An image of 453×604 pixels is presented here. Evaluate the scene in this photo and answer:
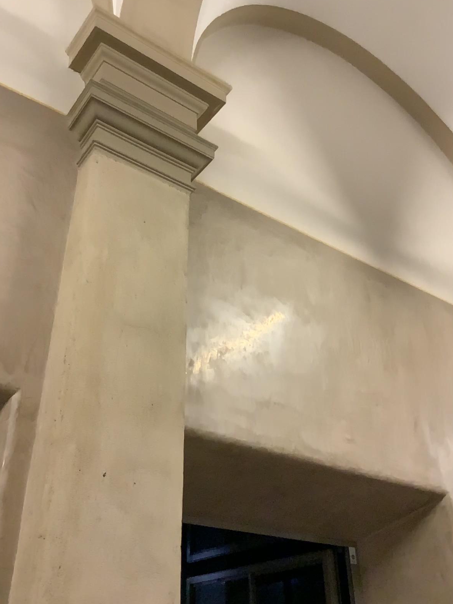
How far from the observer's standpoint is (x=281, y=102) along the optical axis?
4.53 meters

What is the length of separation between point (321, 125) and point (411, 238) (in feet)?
3.65

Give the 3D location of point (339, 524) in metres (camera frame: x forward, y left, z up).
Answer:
(3.64, -0.65, -1.28)

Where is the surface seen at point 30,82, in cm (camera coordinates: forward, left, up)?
(302, 98, 110)

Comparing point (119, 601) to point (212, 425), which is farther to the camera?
point (212, 425)

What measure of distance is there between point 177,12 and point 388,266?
86.7 inches

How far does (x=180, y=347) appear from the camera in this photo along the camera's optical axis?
2.66 meters

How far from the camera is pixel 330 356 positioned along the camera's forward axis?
11.7ft

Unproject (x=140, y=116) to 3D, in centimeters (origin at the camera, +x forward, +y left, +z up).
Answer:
(303, 43, 92)

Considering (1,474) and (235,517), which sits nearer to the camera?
(1,474)

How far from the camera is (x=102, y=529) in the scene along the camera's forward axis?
208cm

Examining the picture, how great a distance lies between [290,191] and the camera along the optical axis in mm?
4038

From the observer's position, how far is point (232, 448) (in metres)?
2.85

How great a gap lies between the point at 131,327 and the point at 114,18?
1866 millimetres

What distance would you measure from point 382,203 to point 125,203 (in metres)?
2.61

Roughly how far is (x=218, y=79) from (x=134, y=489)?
269 cm

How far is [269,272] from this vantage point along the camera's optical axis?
3.55 metres

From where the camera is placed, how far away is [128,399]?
236 centimetres

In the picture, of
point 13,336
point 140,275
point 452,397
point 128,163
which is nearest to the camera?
point 13,336

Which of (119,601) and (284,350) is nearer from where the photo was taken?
(119,601)

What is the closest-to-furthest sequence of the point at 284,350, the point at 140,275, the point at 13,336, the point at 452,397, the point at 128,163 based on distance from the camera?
the point at 13,336
the point at 140,275
the point at 128,163
the point at 284,350
the point at 452,397

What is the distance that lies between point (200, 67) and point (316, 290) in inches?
68.9

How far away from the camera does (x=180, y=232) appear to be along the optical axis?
2.98m
